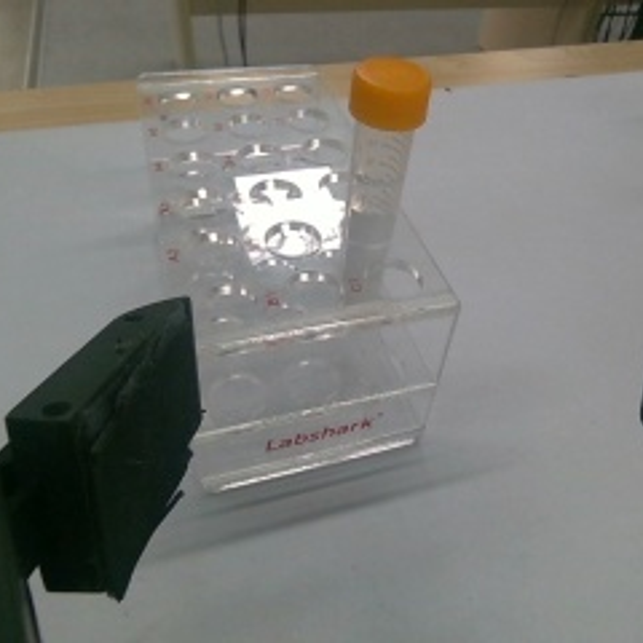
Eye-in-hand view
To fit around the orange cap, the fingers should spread 2.0 cm.
